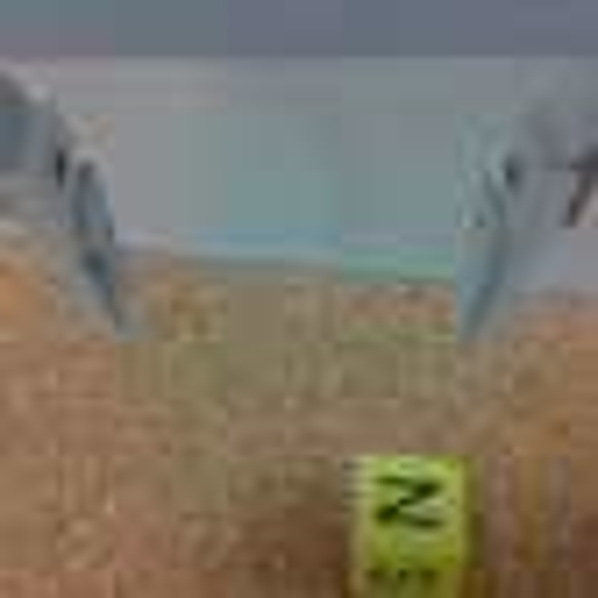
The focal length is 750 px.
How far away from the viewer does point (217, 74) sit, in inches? 14.8 inches, roughly.
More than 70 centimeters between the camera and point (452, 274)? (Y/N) N
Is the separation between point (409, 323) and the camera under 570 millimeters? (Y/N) Y
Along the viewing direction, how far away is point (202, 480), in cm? 28.6 centimeters.
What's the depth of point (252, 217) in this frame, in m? It's roughly 0.376 meters from the lens.
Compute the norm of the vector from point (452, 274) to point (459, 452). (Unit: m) The distance is about 0.101 meters.
